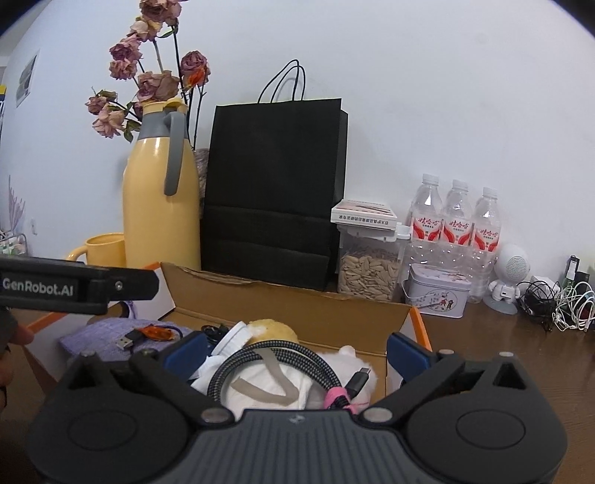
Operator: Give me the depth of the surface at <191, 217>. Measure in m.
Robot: 0.431 metres
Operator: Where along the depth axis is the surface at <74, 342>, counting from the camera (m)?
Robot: 0.189 metres
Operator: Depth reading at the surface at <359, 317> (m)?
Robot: 0.298 metres
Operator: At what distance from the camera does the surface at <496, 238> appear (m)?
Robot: 0.423 metres
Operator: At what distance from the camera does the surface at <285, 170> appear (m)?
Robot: 0.453 metres
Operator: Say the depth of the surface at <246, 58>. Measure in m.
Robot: 0.503 metres
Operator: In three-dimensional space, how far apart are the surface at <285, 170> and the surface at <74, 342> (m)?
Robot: 0.401 metres
